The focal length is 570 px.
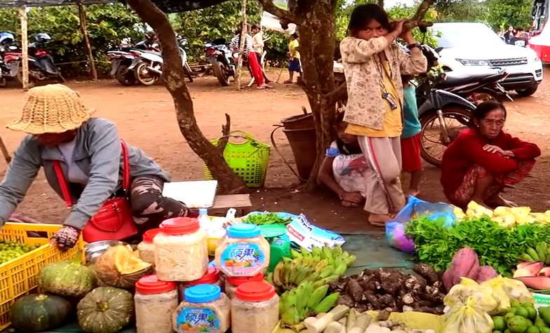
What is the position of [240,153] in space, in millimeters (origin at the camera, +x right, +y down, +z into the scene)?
(-348, -135, 5789)

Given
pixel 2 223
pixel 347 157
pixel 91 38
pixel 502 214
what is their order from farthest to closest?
pixel 91 38, pixel 347 157, pixel 502 214, pixel 2 223

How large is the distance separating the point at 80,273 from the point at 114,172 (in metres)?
0.62

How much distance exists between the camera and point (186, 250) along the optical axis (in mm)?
2686

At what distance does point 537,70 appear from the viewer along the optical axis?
1178 centimetres

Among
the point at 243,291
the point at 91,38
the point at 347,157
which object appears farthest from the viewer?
the point at 91,38

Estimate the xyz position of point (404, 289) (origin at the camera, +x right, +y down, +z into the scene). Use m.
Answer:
(0.69, 0.66, 3.06)

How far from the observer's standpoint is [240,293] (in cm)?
265

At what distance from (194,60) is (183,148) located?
10.4 meters

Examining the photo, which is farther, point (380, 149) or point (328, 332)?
point (380, 149)

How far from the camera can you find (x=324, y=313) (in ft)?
9.35

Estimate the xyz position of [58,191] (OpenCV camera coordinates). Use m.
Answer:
(-1.41, 0.16, 3.71)

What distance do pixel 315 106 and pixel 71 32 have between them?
12.9 metres

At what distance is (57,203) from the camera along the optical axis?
228 inches

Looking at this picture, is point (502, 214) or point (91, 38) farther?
point (91, 38)

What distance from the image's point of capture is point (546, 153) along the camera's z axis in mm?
7473

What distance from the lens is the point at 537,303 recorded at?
2801 millimetres

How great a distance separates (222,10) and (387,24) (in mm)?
14312

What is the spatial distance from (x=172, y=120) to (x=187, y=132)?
5267 mm

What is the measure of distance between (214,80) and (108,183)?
13.8 m

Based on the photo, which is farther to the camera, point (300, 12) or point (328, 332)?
point (300, 12)

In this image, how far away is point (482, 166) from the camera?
462cm

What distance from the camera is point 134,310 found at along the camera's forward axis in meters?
2.88
